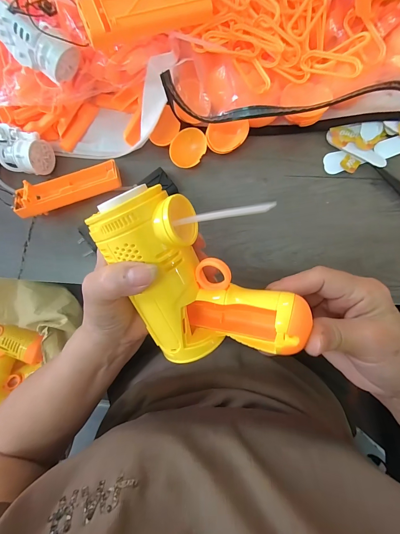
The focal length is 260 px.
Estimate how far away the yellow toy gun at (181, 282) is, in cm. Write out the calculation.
Edges: (85, 221), (303, 347)
Actual span ~ 16.6 cm
Span in the image = sqrt((303 - 85)**2 + (347 - 221)**2) = 252 px
Depth = focal length * actual span / span in the image = 260 * 16.6 / 252 = 17.1 cm
